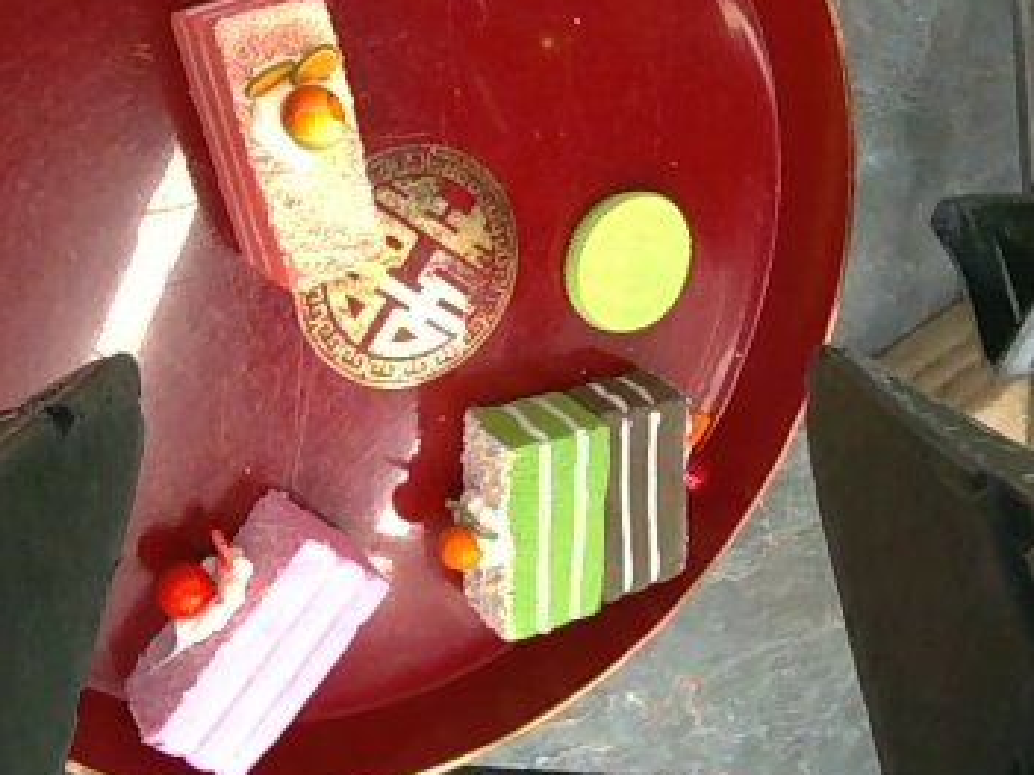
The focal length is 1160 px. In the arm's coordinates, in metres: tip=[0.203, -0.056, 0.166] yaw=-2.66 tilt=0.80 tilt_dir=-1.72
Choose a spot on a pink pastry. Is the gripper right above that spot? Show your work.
Pink pastry: pixel (222, 676)
Where the gripper would land: (141, 177)
Error right in the image: about 0.004 m
Error up in the image: about -0.125 m
Image right, in the arm's axes = (cos(yaw), sin(yaw)) = (cos(-2.66), sin(-2.66)) = (-0.886, -0.463)
Image up, in the arm's axes = (-sin(yaw), cos(yaw)) = (0.463, -0.886)
Move = error right * image right + error up * image up = 0.004 * (-0.886, -0.463) + (-0.125) * (0.463, -0.886) = (-0.061, 0.109) m
Target = tip + move = (0.203, -0.056) + (-0.061, 0.109) = (0.142, 0.053) m
Length of the move = sqrt((-0.061)^2 + 0.109^2) = 0.125 m
Lined up (within 0.02 m)? 0.125 >= 0.02, so no
